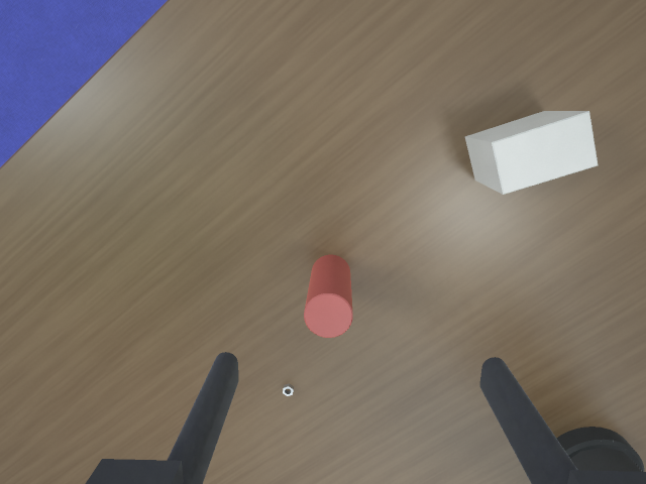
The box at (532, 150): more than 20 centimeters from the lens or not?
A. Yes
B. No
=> A
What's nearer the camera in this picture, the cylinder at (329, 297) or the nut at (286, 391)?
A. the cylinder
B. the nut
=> A
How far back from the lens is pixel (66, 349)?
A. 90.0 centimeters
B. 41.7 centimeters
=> B
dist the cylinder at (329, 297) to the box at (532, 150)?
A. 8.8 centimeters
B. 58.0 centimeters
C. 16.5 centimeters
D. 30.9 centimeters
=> C
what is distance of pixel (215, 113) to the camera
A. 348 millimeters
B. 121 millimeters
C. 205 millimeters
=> A
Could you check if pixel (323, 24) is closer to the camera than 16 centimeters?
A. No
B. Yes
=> A
